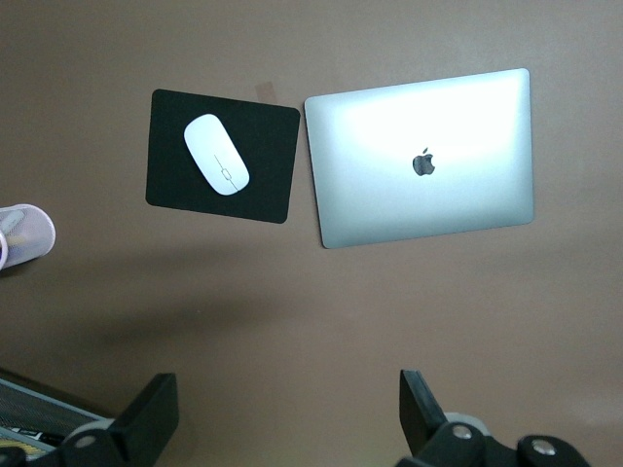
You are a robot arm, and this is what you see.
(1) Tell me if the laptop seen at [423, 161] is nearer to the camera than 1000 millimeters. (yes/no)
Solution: yes
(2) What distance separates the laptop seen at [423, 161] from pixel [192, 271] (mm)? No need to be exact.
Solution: roughly 371 millimeters
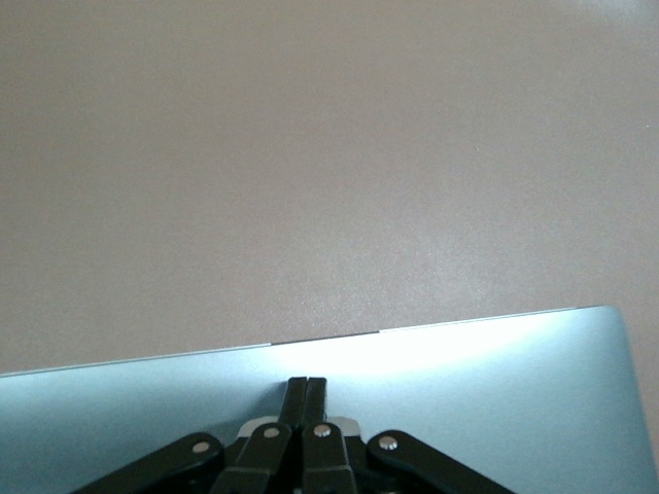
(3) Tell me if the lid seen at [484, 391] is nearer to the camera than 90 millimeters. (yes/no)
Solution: no
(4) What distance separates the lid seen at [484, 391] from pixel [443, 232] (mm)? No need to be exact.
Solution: roughly 88 millimeters
